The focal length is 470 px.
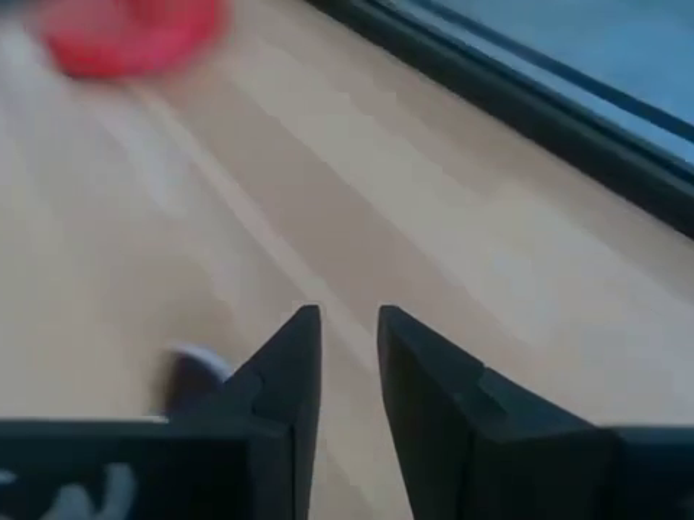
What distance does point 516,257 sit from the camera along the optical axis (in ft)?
0.754

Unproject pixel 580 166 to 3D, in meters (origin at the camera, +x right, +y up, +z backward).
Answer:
(0.124, 0.050, -0.263)

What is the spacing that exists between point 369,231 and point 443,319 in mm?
59

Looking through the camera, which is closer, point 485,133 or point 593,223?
point 593,223

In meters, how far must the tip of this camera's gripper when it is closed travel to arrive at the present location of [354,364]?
0.090

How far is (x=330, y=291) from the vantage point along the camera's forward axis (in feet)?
0.716

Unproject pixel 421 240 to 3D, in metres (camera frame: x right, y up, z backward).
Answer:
(0.036, 0.010, -0.236)

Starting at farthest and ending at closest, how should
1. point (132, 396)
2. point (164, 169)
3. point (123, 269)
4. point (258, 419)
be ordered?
point (164, 169)
point (123, 269)
point (132, 396)
point (258, 419)

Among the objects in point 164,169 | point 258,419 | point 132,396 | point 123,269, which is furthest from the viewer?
point 164,169

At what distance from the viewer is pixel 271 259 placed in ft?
0.752

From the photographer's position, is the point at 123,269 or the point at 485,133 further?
the point at 485,133

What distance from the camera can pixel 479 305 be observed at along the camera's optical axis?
21.4 cm

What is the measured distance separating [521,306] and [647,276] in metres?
0.061

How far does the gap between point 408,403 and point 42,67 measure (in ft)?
1.276

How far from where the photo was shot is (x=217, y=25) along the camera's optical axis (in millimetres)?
368

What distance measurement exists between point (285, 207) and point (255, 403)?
0.194m

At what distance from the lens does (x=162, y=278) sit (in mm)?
222

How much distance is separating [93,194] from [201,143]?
0.229 ft

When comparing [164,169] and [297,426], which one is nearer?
[297,426]

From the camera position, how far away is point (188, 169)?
268 mm

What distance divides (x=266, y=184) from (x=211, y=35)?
177mm

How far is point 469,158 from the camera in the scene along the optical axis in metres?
0.273

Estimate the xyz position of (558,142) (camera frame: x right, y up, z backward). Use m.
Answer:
(0.114, 0.064, -0.267)

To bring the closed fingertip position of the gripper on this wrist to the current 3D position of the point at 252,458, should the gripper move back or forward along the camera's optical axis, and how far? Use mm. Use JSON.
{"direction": "back", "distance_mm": 71}

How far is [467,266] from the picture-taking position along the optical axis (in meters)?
0.227

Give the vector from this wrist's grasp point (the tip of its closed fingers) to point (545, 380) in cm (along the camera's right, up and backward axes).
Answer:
(7.8, -2.9, -8.4)

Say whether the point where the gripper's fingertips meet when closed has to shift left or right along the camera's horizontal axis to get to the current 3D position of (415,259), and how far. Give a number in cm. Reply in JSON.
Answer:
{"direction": "right", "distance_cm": 3.2}
